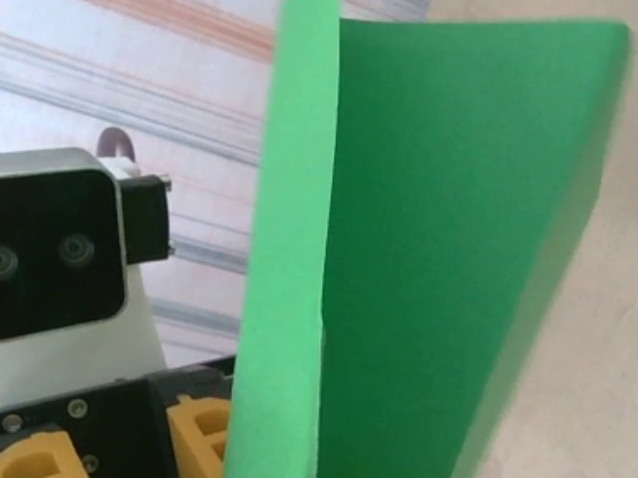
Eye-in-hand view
the point at 627,378 observed depth = 324mm
the point at 172,46 depth (from camera) = 649mm
d(the point at 93,12, the point at 155,430) = 547mm
deeper object, the point at 403,217 vs the point at 155,430 = The point at 155,430
depth to the point at 93,12 = 624mm
greater camera distance (the point at 610,205, the point at 507,252) = The point at 610,205
